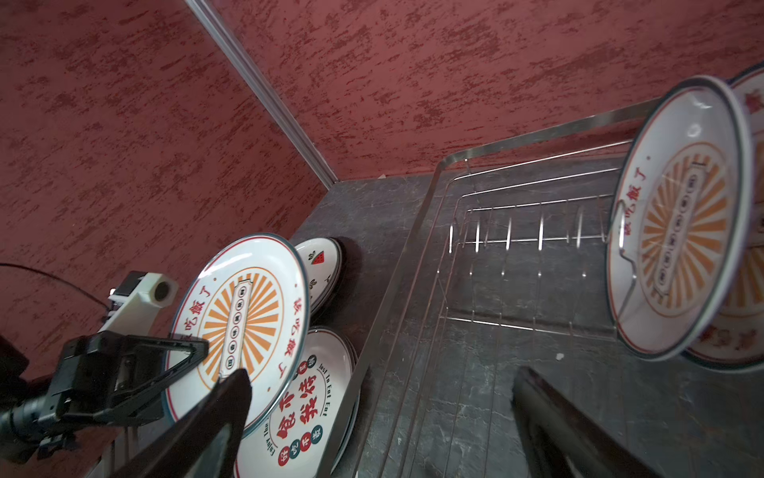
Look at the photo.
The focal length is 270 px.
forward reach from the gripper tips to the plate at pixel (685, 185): 11 cm
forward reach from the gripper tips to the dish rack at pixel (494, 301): 20 cm
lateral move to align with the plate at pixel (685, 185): right 21 cm
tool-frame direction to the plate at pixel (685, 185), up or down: up
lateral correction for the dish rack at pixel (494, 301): right
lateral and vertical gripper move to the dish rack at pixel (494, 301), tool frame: right 15 cm and down 13 cm
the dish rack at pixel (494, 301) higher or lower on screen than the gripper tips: higher
